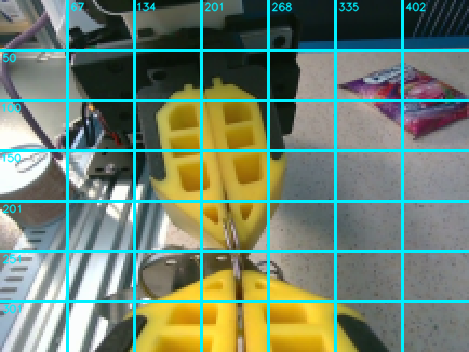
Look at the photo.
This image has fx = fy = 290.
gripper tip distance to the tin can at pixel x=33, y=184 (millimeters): 288
